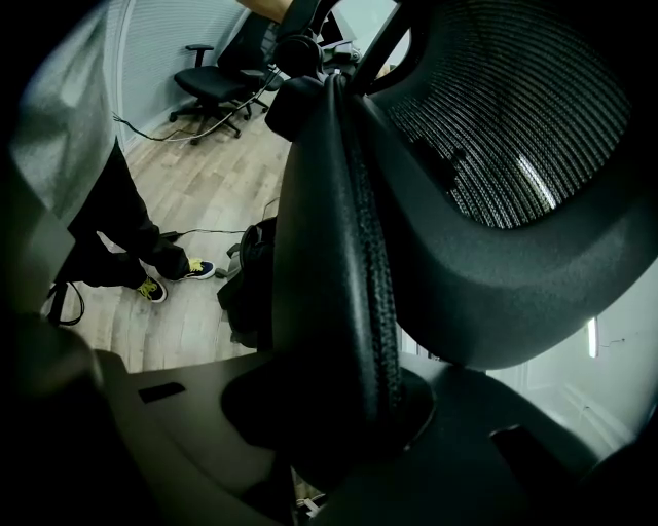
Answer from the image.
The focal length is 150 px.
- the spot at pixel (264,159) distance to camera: 125.6 centimetres
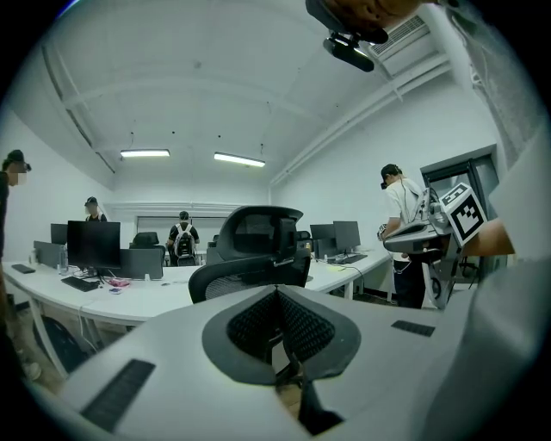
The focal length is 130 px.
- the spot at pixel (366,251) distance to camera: 162.7 centimetres
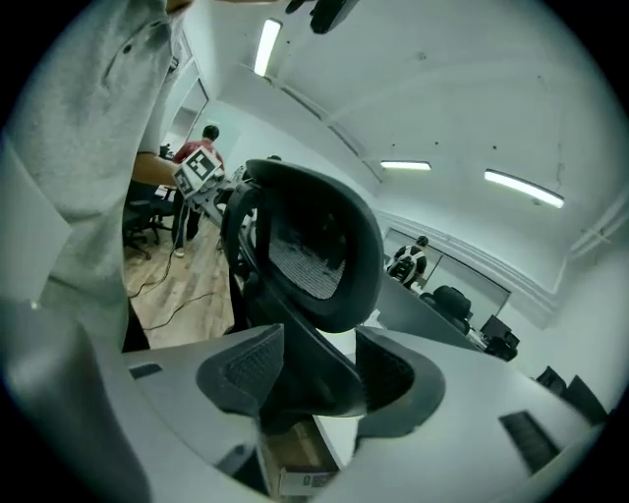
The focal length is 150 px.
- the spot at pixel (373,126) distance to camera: 261.5 centimetres
